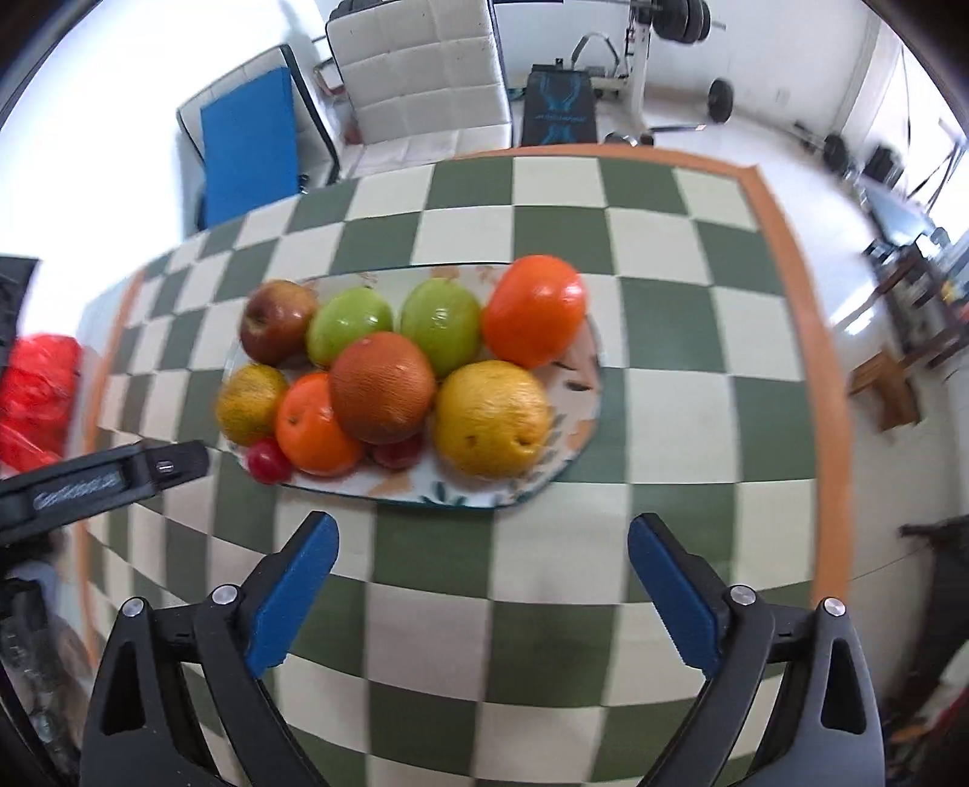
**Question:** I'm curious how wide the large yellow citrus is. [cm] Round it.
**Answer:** about 6 cm

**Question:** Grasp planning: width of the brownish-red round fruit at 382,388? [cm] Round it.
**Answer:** about 5 cm

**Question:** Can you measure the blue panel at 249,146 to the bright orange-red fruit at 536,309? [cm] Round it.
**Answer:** about 95 cm

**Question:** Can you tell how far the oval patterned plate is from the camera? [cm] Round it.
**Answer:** about 20 cm

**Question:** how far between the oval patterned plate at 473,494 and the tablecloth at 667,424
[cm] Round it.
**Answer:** about 13 cm

